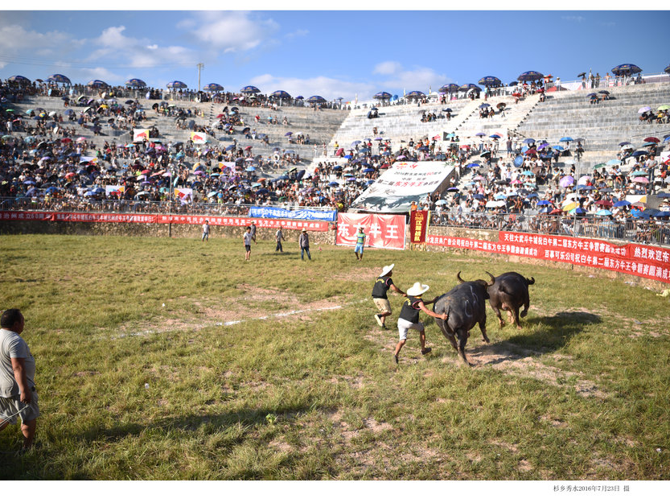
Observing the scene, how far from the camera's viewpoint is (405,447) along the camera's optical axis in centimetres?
609

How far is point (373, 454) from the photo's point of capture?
5931 millimetres

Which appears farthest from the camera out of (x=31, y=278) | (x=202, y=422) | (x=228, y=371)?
(x=31, y=278)

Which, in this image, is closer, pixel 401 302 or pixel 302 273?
pixel 401 302

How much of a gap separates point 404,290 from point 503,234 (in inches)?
455

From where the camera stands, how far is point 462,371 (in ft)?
27.7

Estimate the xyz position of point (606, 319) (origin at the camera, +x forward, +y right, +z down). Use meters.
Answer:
(12.14, 6.91, 1.72)

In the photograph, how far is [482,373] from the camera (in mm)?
8431

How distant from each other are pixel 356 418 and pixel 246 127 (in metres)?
48.0

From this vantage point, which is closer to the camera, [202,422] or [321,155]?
[202,422]

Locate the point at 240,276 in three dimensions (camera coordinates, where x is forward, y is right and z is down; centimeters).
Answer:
(1781, -357, 94)

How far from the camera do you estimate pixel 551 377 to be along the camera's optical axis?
27.6 ft

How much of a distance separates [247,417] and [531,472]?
3727 millimetres

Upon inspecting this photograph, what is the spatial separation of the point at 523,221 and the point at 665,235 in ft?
25.2

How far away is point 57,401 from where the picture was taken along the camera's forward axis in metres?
7.00

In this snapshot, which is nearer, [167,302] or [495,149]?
[167,302]

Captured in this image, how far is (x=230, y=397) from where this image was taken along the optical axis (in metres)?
7.38

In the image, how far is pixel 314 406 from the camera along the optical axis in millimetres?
7119

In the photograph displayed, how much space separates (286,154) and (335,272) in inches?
1236

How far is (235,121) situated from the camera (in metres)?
52.2

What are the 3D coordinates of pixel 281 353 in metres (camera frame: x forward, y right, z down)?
(9.25, -1.05, 1.99)

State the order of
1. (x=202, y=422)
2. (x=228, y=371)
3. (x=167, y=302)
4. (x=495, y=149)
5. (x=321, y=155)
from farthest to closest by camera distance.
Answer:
(x=321, y=155), (x=495, y=149), (x=167, y=302), (x=228, y=371), (x=202, y=422)

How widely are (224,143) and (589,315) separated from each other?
42619 mm
